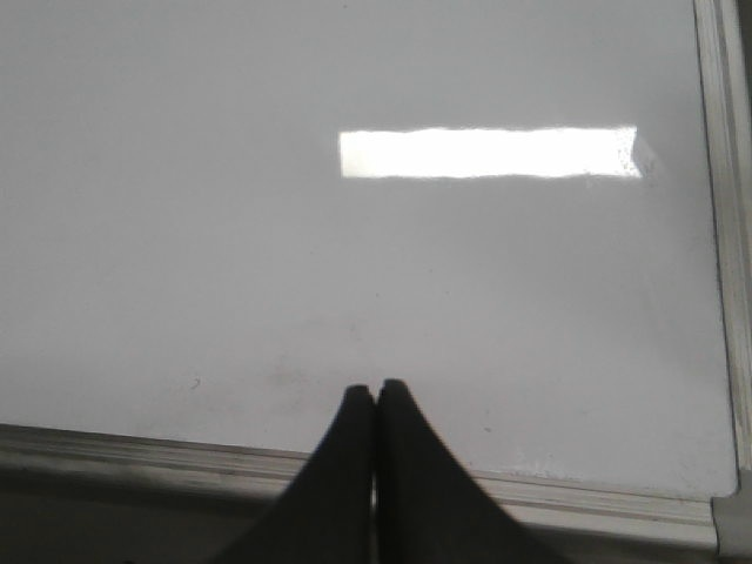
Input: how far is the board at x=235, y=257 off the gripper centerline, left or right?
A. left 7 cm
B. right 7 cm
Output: A.
